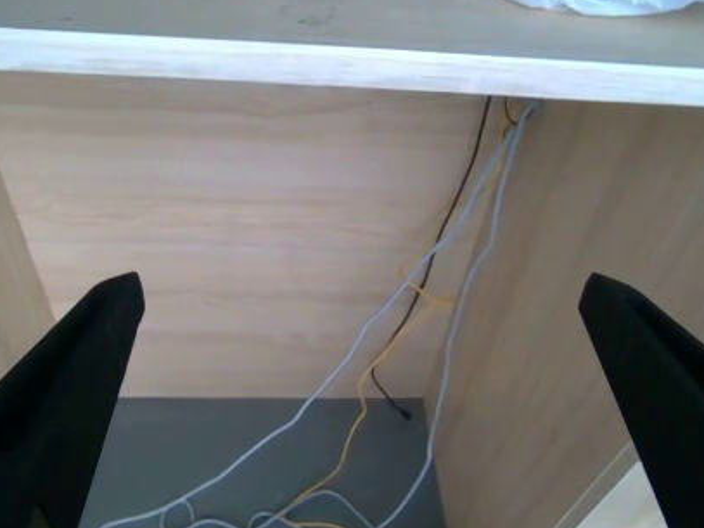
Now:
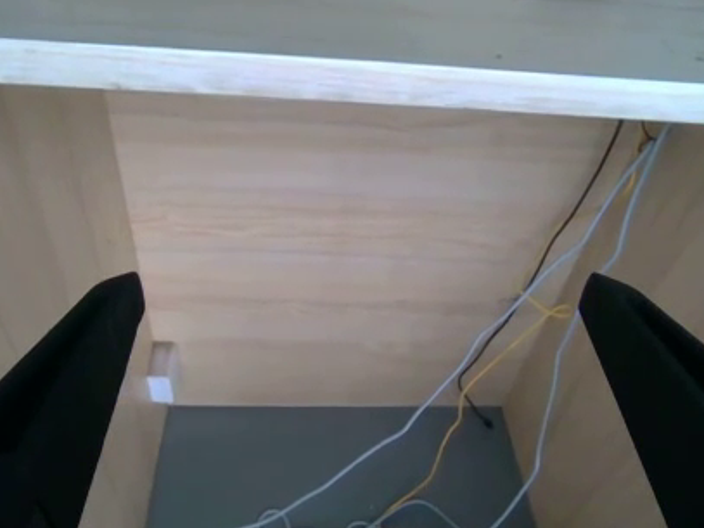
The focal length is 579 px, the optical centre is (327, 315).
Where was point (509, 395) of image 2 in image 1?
[428, 386]
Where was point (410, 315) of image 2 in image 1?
[313, 305]
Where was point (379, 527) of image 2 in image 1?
[283, 517]
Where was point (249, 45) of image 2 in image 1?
out of view
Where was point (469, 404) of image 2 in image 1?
[383, 395]
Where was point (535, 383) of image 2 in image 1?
[443, 374]
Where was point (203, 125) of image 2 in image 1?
[69, 113]
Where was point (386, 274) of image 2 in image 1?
[280, 263]
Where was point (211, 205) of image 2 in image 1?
[92, 193]
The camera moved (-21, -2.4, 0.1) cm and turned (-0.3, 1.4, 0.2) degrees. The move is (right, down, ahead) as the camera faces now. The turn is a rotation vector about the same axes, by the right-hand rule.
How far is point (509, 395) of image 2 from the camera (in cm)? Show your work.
In image 1: (428, 386)
Lens distortion: small
Without the rotation = (428, 386) rotated by (0.3, -1.4, -0.2) degrees = (414, 382)
Parallax in x = 414 - 509 = -95 px
Pixels from centre = 414 - 327 = 87 px
Depth = (focal length × move right - pixels from centre × move ahead) / parallax = (579 × (-21) - 87 × 0.1) / (-95) = (-12159 - 8.7) / (-95) = -12167.7 / (-95) = 128.1 cm
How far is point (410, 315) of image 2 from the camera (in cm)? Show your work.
In image 1: (313, 305)
Lens distortion: small
Without the rotation = (313, 305) rotated by (0.3, -1.4, -0.2) degrees = (299, 302)
Parallax in x = 299 - 410 = -111 px
Pixels from centre = 299 - 327 = -28 px
Depth = (focal length × move right - pixels from centre × move ahead) / parallax = (579 × (-21) - (-28) × 0.1) / (-111) = (-12159 - (-2.8)) / (-111) = -12156.2 / (-111) = 109.5 cm
